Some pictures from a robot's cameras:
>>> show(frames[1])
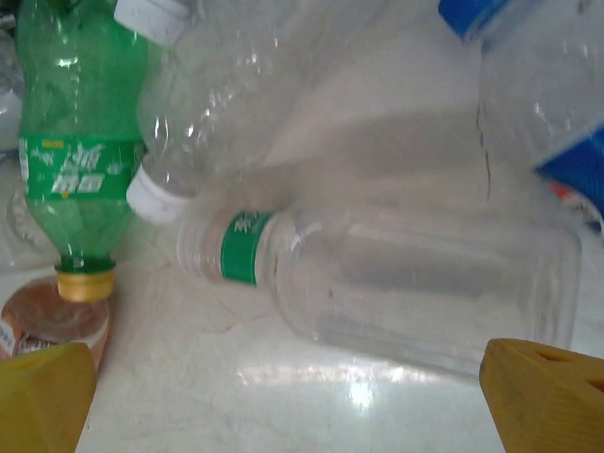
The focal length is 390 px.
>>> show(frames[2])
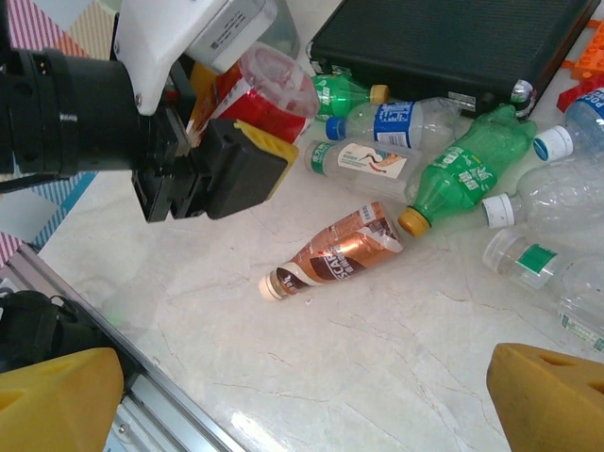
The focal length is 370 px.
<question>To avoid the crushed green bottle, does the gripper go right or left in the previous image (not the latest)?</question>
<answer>Right</answer>
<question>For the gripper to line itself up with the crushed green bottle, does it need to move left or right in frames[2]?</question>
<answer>Right</answer>
